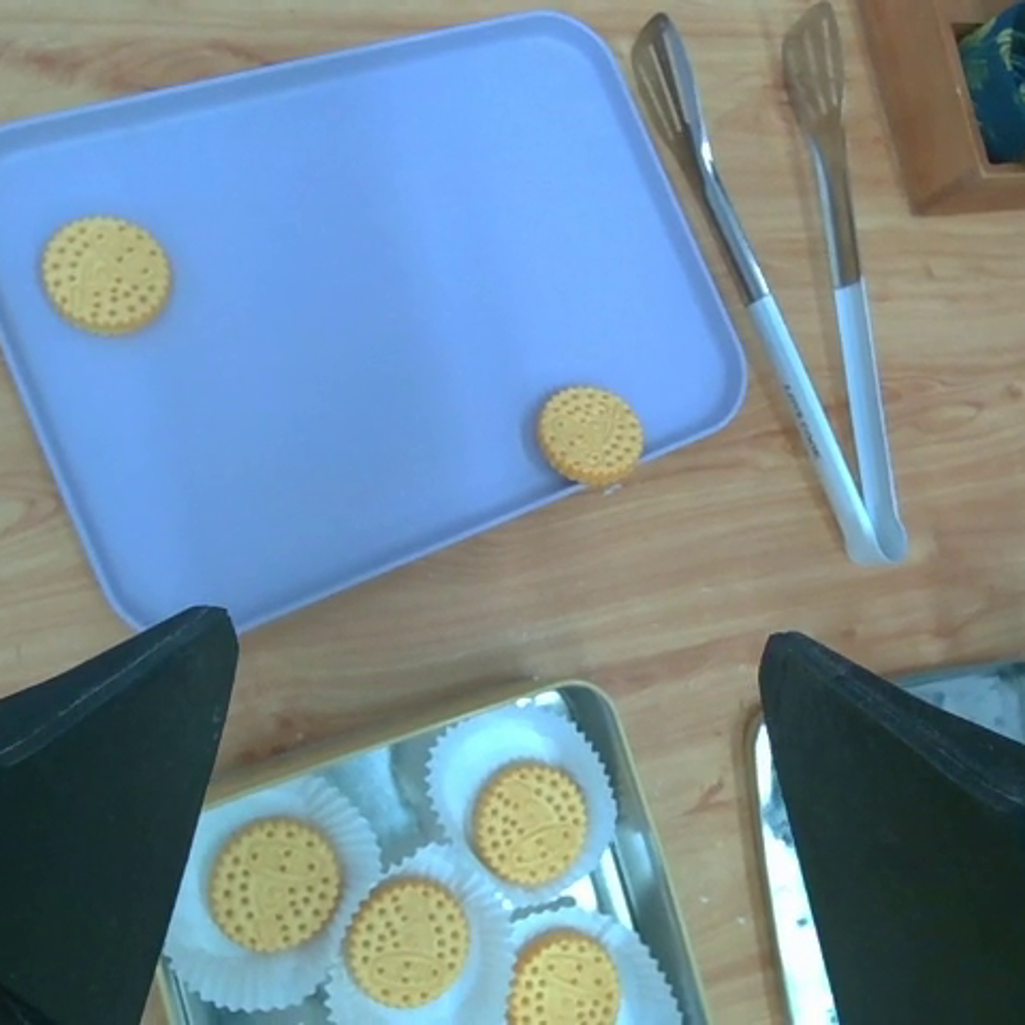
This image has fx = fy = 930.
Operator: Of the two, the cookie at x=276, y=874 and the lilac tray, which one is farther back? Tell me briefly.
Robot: It would be the lilac tray.
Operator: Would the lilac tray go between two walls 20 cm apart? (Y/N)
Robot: N
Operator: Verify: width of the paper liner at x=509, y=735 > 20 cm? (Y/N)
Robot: N
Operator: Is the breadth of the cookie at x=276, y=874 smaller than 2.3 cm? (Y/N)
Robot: N
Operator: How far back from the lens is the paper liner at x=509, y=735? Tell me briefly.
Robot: Maybe 38 cm.
